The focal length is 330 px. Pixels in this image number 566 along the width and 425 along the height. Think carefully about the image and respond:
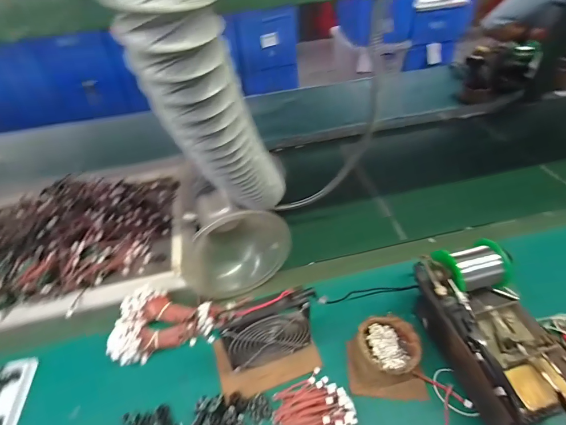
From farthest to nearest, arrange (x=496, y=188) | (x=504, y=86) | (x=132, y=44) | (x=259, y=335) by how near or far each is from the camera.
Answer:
(x=504, y=86) → (x=496, y=188) → (x=259, y=335) → (x=132, y=44)

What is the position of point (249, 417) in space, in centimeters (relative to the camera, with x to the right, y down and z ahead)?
(-4.3, 26.6, 42.8)

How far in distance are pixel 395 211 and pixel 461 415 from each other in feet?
1.598

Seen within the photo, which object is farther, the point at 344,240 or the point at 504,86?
the point at 504,86

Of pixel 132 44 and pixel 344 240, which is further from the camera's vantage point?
pixel 344 240

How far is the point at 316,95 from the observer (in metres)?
0.932

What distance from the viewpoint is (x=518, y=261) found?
40.91 inches

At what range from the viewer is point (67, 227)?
0.653m

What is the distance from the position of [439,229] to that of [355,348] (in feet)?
1.332

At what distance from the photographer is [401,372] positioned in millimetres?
429

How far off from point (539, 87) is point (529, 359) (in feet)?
3.743

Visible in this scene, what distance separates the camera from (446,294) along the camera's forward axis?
1.408ft

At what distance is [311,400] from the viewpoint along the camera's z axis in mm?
430

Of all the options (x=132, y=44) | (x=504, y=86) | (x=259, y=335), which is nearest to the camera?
(x=132, y=44)

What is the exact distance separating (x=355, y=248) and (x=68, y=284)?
0.682 meters

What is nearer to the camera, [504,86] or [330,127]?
[330,127]

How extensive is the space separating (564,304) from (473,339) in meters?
0.869

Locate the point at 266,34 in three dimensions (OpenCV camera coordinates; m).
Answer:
(-0.112, -1.229, 2.271)

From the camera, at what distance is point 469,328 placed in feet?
1.298

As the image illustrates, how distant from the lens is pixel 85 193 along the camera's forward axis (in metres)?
0.713

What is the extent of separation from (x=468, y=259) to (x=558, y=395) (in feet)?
0.578

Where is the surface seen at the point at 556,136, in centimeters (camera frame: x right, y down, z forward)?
(98.7, -27.3, 118.5)

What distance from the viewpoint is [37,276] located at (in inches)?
24.10
